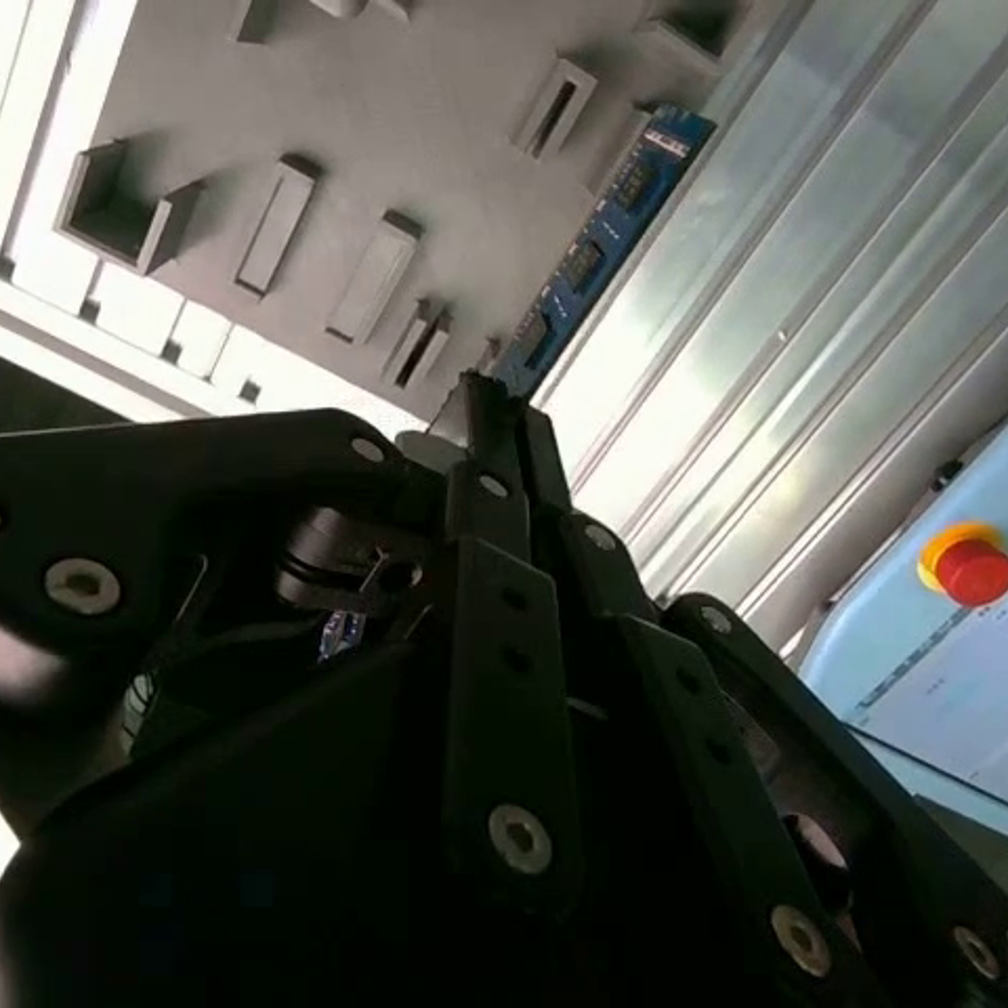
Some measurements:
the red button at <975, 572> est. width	30 mm
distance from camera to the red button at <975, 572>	356 mm
